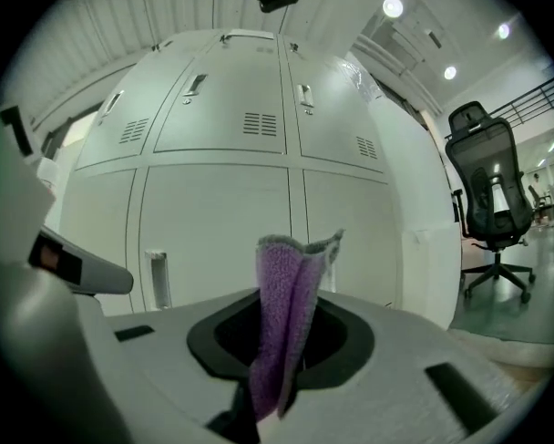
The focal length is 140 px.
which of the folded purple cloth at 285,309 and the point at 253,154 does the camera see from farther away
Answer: The point at 253,154
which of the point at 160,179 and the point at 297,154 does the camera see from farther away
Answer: The point at 297,154
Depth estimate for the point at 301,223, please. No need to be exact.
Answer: 244 mm
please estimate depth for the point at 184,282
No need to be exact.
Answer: 189 mm
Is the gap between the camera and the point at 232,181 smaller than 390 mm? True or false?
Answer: True
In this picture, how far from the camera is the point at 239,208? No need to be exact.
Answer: 224 mm
